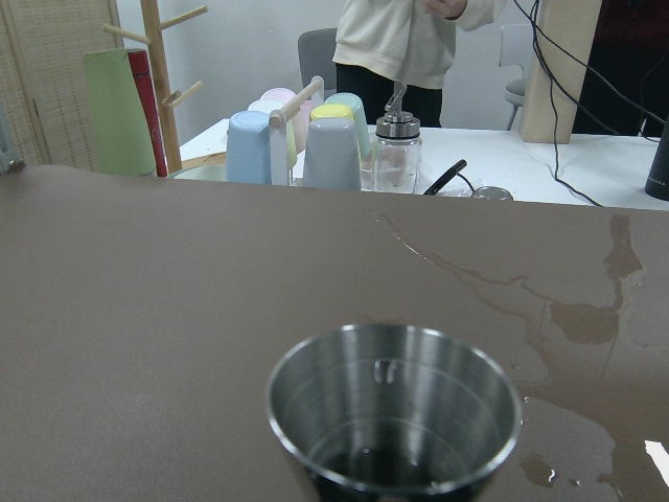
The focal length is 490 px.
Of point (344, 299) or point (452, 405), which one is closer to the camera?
point (452, 405)

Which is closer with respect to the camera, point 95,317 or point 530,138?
point 95,317

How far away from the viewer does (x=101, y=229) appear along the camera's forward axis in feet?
1.491

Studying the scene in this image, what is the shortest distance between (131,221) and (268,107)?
253 mm

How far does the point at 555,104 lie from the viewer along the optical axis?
1000mm

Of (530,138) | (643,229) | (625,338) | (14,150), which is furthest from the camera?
(530,138)

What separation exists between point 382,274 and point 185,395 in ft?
0.581

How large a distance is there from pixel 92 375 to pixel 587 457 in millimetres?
273

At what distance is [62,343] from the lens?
31.2cm

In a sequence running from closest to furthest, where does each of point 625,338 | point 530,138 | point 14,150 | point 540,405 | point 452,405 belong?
point 452,405 < point 540,405 < point 625,338 < point 14,150 < point 530,138

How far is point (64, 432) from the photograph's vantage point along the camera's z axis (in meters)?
0.251

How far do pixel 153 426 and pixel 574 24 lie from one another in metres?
1.025

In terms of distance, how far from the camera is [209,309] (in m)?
0.345

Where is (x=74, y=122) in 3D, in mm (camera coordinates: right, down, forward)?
(-766, -385, 1428)

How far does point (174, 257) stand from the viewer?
1.339ft

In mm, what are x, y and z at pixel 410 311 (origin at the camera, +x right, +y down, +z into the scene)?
(53, 41, 344)

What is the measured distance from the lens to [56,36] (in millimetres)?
1318

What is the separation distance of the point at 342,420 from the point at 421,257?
20.2 cm

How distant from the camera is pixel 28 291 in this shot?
1.194ft

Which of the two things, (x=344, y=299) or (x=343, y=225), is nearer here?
(x=344, y=299)

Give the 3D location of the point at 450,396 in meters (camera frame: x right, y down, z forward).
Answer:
(0.055, 0.068, 0.231)

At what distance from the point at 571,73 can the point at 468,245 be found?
0.736 metres

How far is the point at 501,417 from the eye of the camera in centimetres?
21.0
